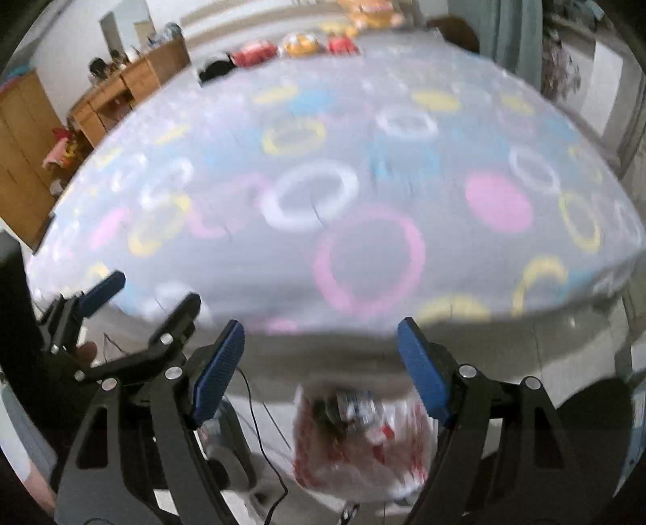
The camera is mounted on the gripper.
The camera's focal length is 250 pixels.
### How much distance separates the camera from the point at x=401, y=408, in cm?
44.4 cm.

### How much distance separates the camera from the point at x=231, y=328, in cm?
10.1 cm.

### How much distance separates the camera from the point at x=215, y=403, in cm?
7.2 cm.

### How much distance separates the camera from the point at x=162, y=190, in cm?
32.7 cm.

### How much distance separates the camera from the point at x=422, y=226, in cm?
22.4 cm.

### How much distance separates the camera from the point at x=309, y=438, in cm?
36.5 cm.

